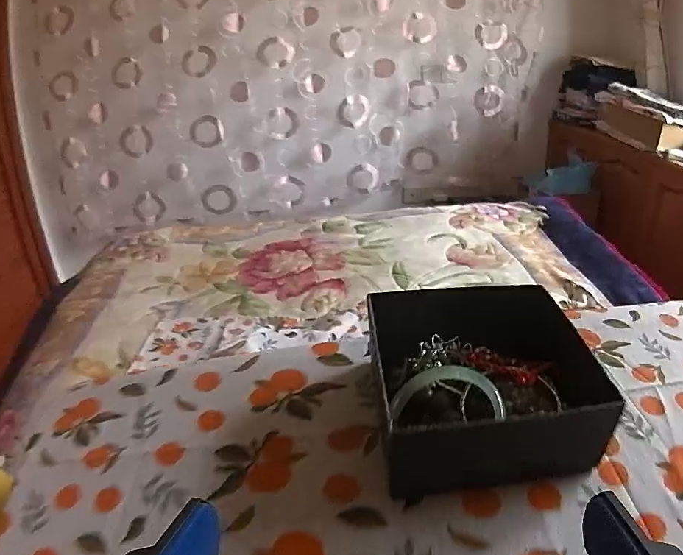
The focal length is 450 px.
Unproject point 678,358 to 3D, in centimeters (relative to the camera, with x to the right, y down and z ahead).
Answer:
(28.2, 5.5, 30.1)

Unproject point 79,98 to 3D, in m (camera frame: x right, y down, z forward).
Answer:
(-1.179, -0.859, 1.682)

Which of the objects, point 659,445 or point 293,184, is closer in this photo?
point 659,445

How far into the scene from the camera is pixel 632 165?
4.882 ft

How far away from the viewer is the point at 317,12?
5.610 ft

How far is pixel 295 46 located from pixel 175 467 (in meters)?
1.880

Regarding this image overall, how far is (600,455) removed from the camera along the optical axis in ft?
0.692

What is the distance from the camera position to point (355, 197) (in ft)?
6.929

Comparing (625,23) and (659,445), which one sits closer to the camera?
(659,445)

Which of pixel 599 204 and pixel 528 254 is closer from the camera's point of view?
pixel 528 254

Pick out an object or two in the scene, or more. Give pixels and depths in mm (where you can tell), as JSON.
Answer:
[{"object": "floral quilt", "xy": [316, 253], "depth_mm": 1153}, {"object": "green bangle", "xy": [450, 383]}]

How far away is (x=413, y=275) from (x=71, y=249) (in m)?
1.776

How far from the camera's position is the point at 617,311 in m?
0.365

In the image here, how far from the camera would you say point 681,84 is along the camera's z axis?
1.504 meters

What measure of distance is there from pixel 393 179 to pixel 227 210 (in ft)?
2.530

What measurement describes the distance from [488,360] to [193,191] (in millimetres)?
1914

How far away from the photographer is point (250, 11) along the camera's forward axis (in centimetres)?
166.5

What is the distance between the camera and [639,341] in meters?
0.325
